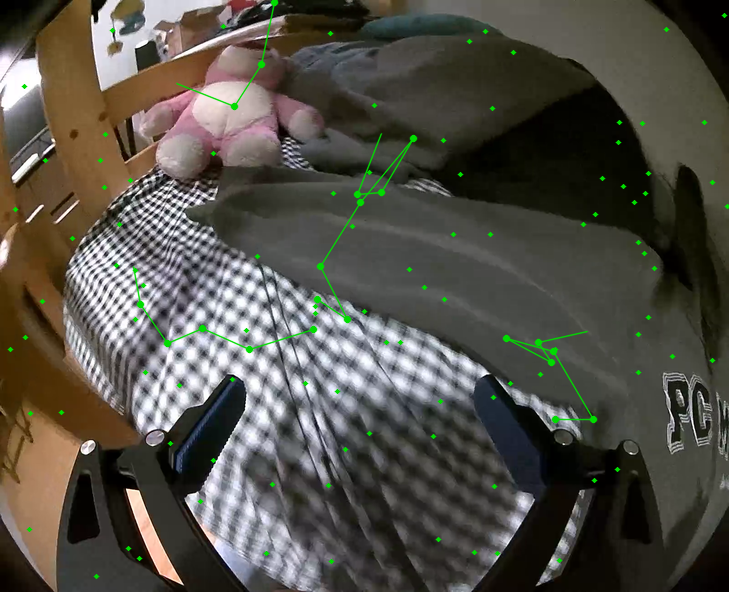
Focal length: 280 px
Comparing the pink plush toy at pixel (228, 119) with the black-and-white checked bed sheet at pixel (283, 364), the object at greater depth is the pink plush toy.
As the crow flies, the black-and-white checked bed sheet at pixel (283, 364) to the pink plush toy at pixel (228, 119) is 36.7 centimetres.
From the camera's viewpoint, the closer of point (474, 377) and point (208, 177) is point (474, 377).
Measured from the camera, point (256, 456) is 13.5 centimetres away.
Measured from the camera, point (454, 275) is 19.1 centimetres away.
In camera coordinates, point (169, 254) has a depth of 23.5 centimetres.
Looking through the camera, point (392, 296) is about 18.8 centimetres away.
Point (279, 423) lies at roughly 14.6 centimetres from the camera.
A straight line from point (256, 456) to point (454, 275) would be 17.4 centimetres long.
